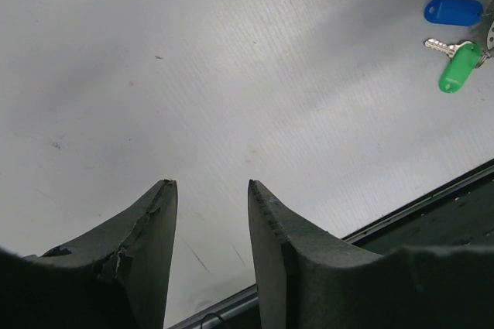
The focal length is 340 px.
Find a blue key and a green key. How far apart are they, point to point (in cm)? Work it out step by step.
Blue key: pixel (457, 11), depth ≈ 29.5 cm
Green key: pixel (467, 57), depth ≈ 31.3 cm
Gap in the image plane ≈ 4.2 cm
Depth gap = 31.3 - 29.5 = 1.8 cm
Straight-line distance = sqrt(gap in the image plane^2 + depth gap^2) = sqrt(4.2^2 + 1.8^2) = 4.6 cm
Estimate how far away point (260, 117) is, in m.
0.331
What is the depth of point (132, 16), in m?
0.299
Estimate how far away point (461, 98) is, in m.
0.330
